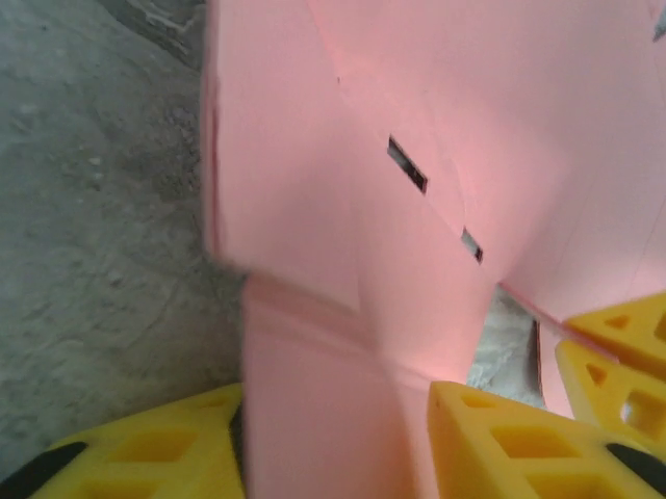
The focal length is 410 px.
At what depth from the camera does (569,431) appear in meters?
0.066

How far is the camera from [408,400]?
0.107m

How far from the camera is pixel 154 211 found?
0.072m

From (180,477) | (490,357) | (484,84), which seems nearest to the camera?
(180,477)

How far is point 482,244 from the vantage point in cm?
13.6

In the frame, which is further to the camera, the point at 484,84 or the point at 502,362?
the point at 502,362

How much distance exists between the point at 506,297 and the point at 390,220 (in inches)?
3.18

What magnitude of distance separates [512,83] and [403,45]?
2.12 inches

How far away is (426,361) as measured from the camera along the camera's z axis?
119mm

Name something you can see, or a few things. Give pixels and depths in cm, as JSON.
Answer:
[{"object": "salmon-pink thin-card paper box", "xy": [437, 114], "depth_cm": 11.0}, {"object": "grey marbled table", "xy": [94, 229], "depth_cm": 6.7}]

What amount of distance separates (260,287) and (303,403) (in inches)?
0.97

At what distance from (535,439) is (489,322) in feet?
0.284

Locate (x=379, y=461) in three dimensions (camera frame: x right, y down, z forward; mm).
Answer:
(10, 49, 94)

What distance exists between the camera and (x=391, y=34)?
9.4 cm

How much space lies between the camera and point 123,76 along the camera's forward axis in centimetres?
6.5

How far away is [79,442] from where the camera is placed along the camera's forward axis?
0.064m

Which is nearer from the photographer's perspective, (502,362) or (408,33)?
(408,33)

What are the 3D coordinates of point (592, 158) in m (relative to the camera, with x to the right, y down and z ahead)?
(0.117, -0.042, 0.186)
